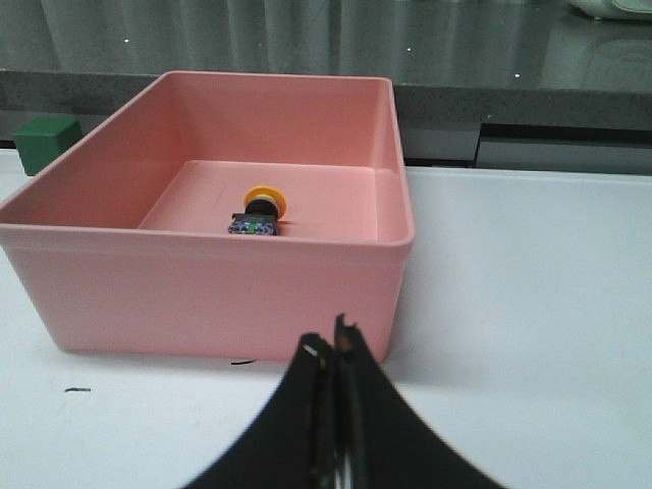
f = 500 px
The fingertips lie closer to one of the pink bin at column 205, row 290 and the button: the pink bin.
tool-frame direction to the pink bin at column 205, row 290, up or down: Down.
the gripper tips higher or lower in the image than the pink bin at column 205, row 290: Lower.
